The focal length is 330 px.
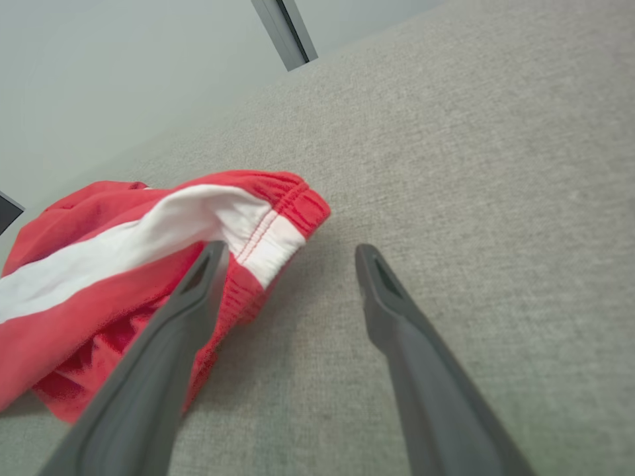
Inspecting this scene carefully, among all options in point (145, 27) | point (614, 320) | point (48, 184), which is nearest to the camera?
point (614, 320)

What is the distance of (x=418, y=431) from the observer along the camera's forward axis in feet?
0.211

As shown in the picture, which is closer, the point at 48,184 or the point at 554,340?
the point at 554,340

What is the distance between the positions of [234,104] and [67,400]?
28.8 centimetres

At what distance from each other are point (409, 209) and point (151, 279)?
0.337 ft

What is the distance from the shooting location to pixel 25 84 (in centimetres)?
62.9

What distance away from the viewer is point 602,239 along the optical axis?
0.103m

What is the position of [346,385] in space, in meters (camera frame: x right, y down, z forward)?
(0.009, 0.049, 0.109)

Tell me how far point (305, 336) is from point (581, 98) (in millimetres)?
151

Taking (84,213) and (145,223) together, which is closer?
(145,223)

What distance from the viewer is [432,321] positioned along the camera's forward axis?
0.359ft

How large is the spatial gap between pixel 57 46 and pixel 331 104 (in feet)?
2.235

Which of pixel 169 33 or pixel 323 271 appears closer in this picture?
pixel 323 271

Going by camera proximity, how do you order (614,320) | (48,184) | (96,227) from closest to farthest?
(614,320) < (96,227) < (48,184)

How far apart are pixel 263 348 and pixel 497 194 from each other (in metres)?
0.108

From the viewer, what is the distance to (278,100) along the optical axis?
0.906 ft

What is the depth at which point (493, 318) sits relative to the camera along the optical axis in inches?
4.04

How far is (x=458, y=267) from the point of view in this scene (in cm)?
11.6

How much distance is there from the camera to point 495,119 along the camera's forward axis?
0.151 metres

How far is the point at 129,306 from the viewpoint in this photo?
0.100m

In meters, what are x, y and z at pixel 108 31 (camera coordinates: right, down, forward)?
(-0.385, -0.383, 0.556)

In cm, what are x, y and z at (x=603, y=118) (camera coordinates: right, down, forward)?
(11.0, -4.6, 12.9)

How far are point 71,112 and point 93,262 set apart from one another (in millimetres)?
785
